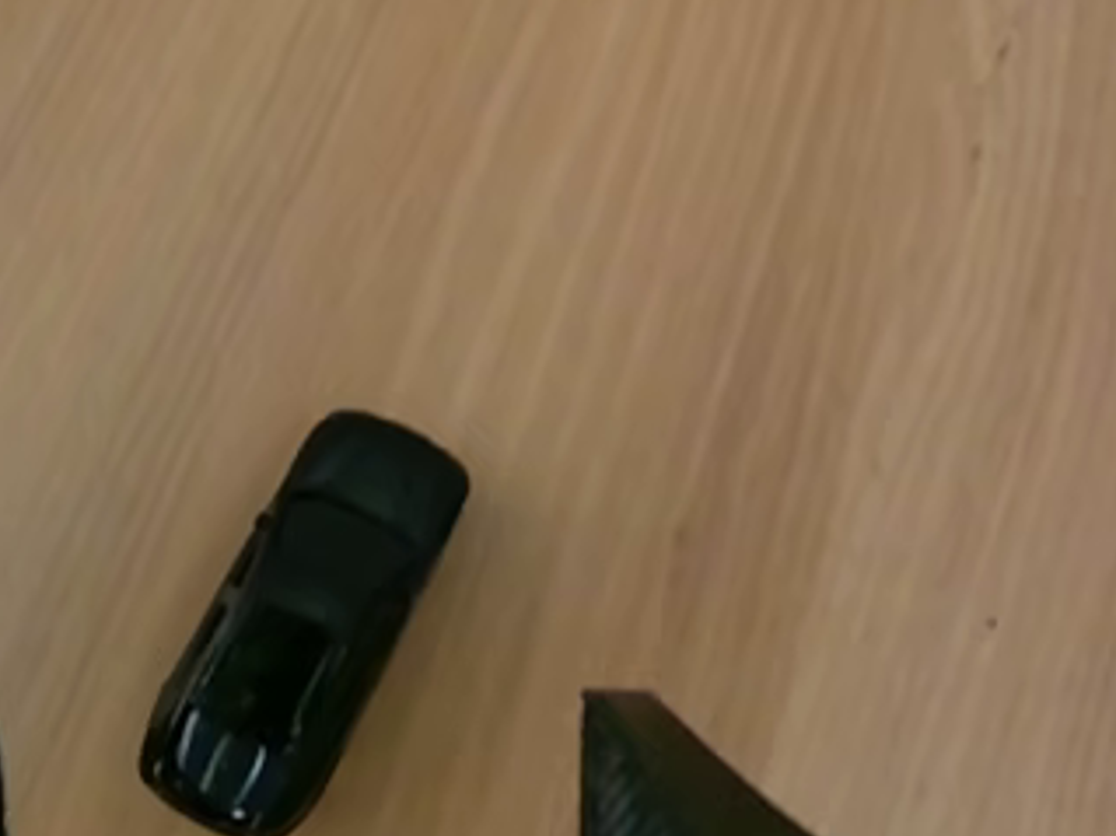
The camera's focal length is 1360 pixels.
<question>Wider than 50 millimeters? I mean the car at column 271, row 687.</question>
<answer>No</answer>
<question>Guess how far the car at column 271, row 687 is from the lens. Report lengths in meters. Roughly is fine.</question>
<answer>About 0.20 meters</answer>
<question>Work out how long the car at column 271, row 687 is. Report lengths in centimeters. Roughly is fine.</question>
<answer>About 7 centimeters</answer>
